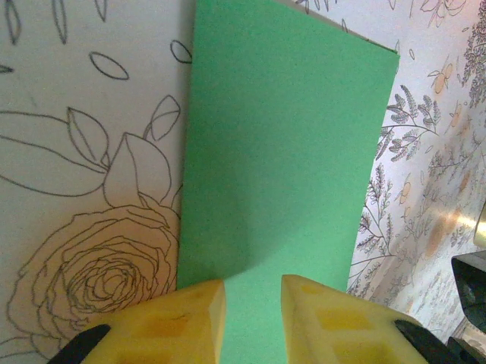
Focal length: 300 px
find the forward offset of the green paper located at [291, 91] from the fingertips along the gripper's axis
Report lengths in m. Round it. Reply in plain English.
0.02 m in the pointing direction.
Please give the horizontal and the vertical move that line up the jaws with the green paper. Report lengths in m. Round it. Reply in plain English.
0.01 m right and 0.06 m up.
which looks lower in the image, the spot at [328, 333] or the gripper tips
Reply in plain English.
In the image, the spot at [328, 333] appears lower than the gripper tips.
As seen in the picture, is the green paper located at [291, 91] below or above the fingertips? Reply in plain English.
In the picture, the green paper located at [291, 91] is above the fingertips.
